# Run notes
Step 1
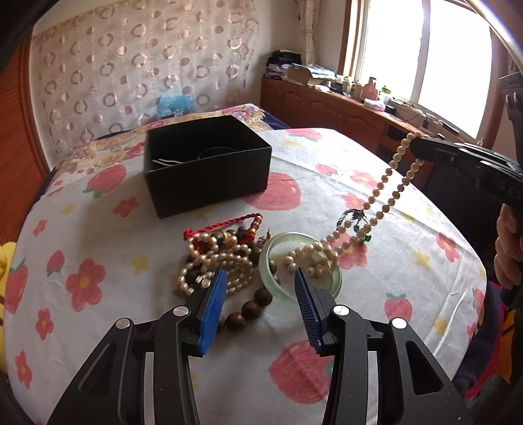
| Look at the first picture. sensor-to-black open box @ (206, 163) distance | 173 millimetres. |
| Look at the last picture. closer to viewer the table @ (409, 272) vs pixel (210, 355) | Pixel (210, 355). |
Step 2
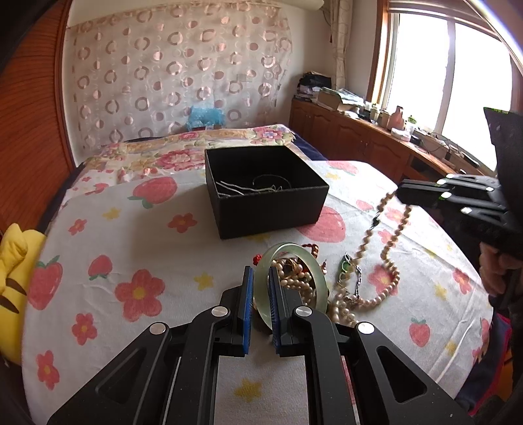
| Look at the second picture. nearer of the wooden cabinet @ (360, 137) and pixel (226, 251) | Pixel (226, 251). |
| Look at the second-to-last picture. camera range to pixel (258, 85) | 1884 millimetres. |
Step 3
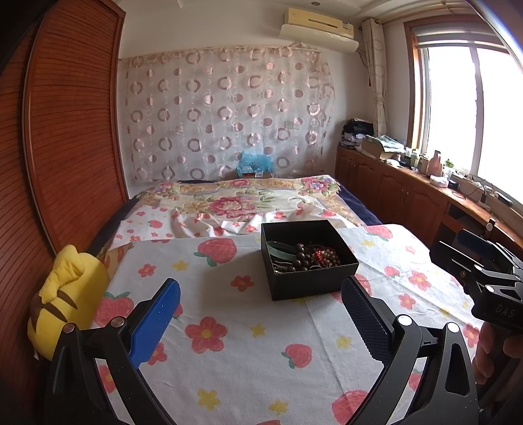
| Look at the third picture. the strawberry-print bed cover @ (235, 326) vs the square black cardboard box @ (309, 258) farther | The square black cardboard box. |
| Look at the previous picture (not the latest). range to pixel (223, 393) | 106 millimetres. |
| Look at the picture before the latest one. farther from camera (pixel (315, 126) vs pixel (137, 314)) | Pixel (315, 126). |
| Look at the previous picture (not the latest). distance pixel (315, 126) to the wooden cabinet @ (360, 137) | 570 millimetres. |
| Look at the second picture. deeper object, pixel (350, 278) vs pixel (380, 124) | Pixel (380, 124). |
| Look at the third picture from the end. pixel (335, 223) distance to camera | 207 millimetres. |
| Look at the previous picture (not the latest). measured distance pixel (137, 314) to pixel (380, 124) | 1963 millimetres. |
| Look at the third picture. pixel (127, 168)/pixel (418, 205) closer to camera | Pixel (418, 205). |
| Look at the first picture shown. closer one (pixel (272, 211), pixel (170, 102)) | Pixel (272, 211). |
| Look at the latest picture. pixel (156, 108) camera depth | 1621 millimetres. |
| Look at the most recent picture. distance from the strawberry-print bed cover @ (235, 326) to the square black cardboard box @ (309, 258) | 155 millimetres. |
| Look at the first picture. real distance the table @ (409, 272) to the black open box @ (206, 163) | 233 millimetres. |
